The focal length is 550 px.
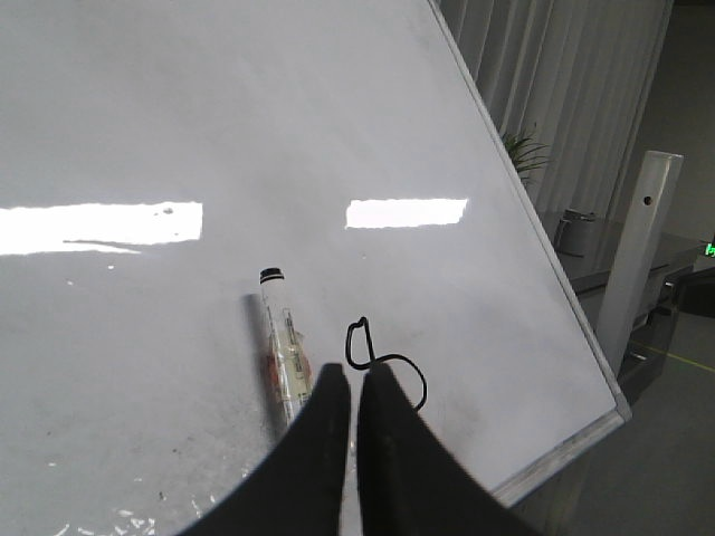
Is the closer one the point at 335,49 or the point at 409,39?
the point at 335,49

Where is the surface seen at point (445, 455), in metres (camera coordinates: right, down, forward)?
(0.013, 0.030, 0.080)

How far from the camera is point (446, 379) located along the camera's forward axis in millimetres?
461

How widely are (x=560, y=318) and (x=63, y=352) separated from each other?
0.527 m

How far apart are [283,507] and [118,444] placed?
245mm

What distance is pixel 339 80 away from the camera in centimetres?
53.2

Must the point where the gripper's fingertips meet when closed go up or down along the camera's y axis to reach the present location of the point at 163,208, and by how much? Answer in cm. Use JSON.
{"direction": "up", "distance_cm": 5.6}

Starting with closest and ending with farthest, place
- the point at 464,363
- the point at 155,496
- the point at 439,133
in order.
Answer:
the point at 155,496
the point at 464,363
the point at 439,133

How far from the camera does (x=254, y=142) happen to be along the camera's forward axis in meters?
0.425

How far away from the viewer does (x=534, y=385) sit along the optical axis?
545 mm

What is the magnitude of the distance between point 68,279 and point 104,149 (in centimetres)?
8.8

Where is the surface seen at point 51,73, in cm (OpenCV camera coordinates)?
(-18.1, -10.2, 32.9)

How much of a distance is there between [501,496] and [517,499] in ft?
0.064

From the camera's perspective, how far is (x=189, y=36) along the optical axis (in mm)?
421

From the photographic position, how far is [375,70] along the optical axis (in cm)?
58.7

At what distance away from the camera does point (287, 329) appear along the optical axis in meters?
0.340

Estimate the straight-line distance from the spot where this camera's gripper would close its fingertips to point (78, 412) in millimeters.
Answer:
209

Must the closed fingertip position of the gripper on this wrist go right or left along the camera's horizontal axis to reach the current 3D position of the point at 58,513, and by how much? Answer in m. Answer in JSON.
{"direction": "left", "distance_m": 0.132}

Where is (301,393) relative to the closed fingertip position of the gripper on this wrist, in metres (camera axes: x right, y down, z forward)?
(-0.034, 0.056, 0.215)

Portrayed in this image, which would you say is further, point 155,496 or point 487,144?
point 487,144

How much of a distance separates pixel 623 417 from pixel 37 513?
594 mm

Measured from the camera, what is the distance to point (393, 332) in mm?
442

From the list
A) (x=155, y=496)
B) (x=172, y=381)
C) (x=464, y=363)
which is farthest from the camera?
(x=464, y=363)

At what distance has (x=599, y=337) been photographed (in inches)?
26.69

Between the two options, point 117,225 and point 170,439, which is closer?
point 170,439

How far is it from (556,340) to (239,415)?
410 mm

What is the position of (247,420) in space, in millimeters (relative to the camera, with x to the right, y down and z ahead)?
(-65, 103, 326)
